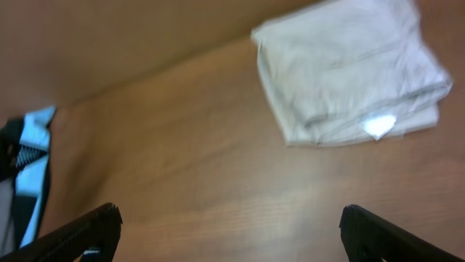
Q: Quick one: lateral offset from the jaws to the cloth at pixel (351, 69)?
A: 8.5 inches to the right
Q: After a 19 inches push forward along its pointing axis, is the end effector still shy of the cloth at pixel (351, 69)?
A: no
